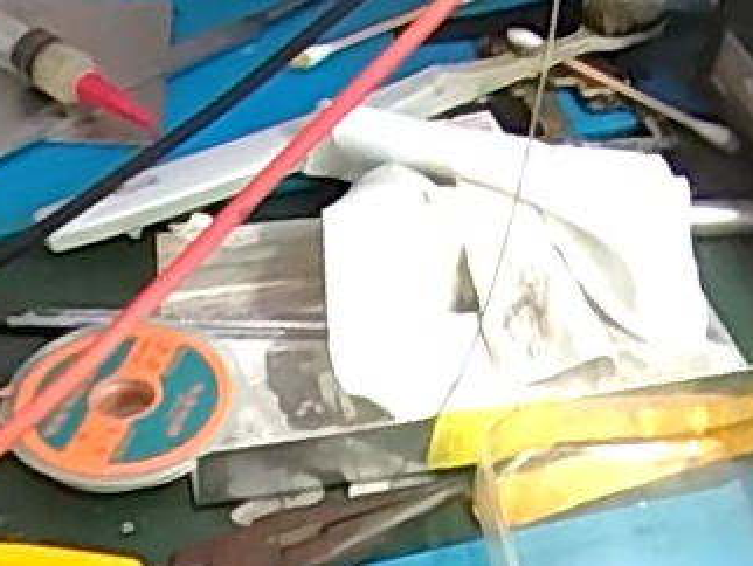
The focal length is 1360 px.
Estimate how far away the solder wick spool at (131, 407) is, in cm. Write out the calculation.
Edges: (1, 406), (233, 406)
True size ≈ 4.5 cm
Size in the image = 233 - 1 = 232 px
Distance = focal length * true size / size in the image = 1360 * 4.5 / 232 = 26.4 cm
